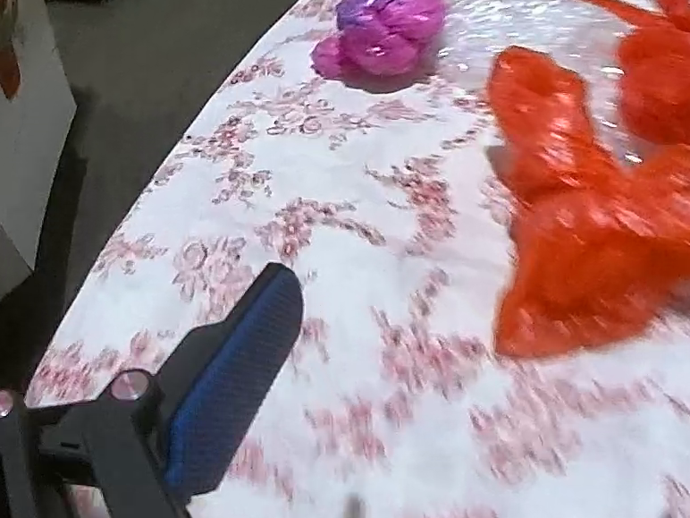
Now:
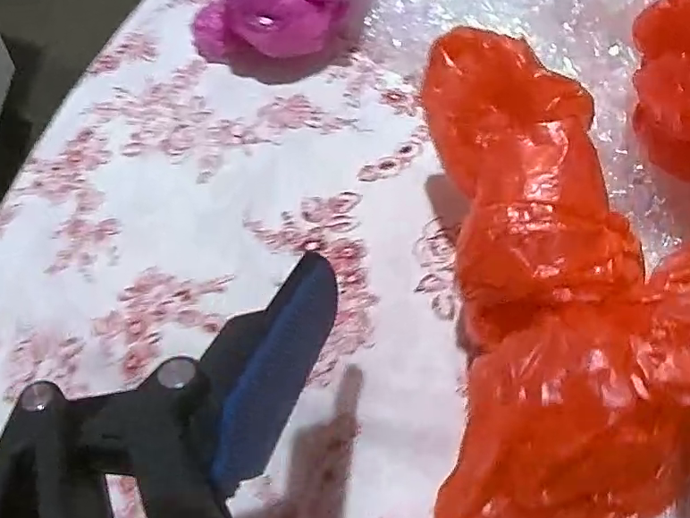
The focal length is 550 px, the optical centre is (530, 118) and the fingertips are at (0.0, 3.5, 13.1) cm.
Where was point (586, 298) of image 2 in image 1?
[584, 184]
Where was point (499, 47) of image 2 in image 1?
[532, 57]
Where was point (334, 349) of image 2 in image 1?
[430, 238]
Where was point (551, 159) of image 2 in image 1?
[564, 111]
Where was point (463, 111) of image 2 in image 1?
[511, 93]
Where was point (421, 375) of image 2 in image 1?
[484, 252]
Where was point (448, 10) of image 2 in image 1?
[497, 47]
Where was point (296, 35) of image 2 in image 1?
[395, 60]
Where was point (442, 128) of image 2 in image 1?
[499, 104]
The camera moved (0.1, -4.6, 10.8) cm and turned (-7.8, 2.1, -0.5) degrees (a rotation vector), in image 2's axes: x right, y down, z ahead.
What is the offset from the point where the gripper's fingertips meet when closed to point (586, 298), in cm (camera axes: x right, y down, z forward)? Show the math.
Same point in image 1: (584, 184)
Lens distortion: small
Corrected for the turn = (584, 184) rotated by (7.8, -2.1, 0.5) degrees = (563, 109)
Parallax in y = 109 - 298 = -189 px
Pixels from centre = 109 - 118 = -9 px
Depth = (focal length · move down - pixels from centre · move ahead) / parallax = (550 · (-4.6) - (-9) · 10.8) / (-189) = (-2530 - (-97.2)) / (-189) = -2432.8 / (-189) = 12.9 cm
Right of the camera ≈ 1.4 cm
Down from the camera ≈ 4.4 cm
From the fingertips = (right, down, depth) - fingertips = (1.4, 4.4, 12.9) - (0.0, 3.5, 13.1) = (1.4, 0.9, -0.2) cm
Between the fingers? yes
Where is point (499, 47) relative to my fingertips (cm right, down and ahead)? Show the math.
Same point in image 1: (532, 57)
Lens distortion: small
Corrected for the turn = (532, 57) rotated by (7.8, -2.1, 0.5) degrees = (512, -21)
Parallax in y = -21 - 47 = -68 px
Pixels from centre = -21 - 118 = -139 px
Depth = (focal length · move down - pixels from centre · move ahead) / parallax = (550 · (-4.6) - (-139) · 10.8) / (-68) = (-2530 - (-1501.2)) / (-68) = -1028.8 / (-68) = 15.1 cm
Right of the camera = (x - centre x) · depth / focal length = (499 - 530) · 15.1 / 550 = -0.9 cm
Down from the camera = (y - centre y) · depth / focal length = (47 - 118) · 15.1 / 550 = -1.9 cm
From the fingertips = (right, down, depth) - fingertips = (-0.9, -1.9, 15.1) - (0.0, 3.5, 13.1) = (-0.9, -5.4, 2.0) cm
Between the fingers? no
